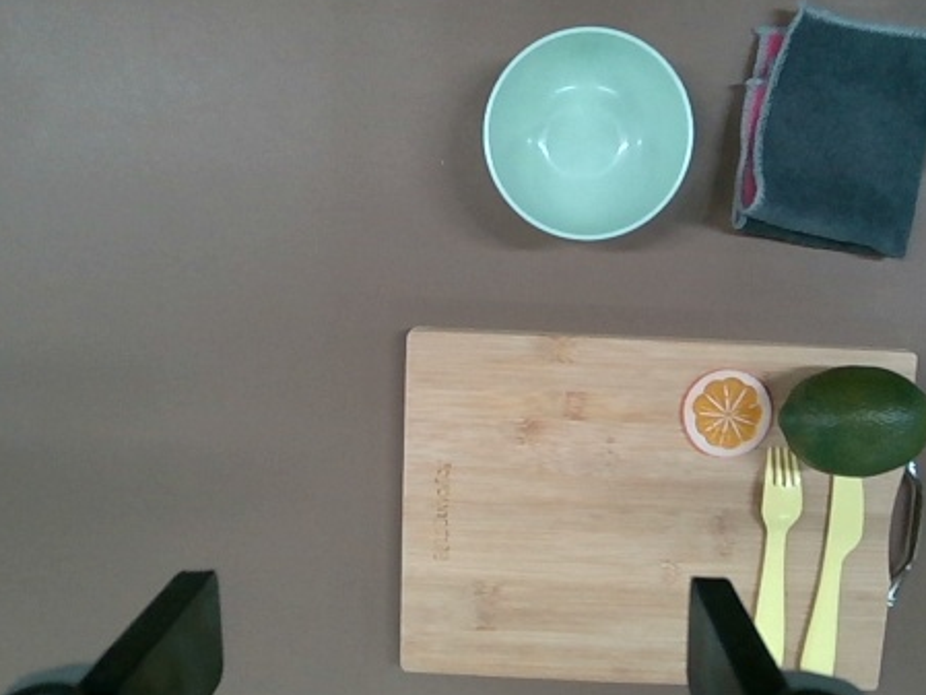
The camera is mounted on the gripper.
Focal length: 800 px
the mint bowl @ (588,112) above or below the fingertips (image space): Above.
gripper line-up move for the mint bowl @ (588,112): Right: 6.0 cm; up: 14.0 cm.
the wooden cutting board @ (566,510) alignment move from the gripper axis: Right: 4.8 cm; down: 11.7 cm.
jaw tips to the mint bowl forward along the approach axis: 34.6 cm.
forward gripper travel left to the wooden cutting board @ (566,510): 35.3 cm.
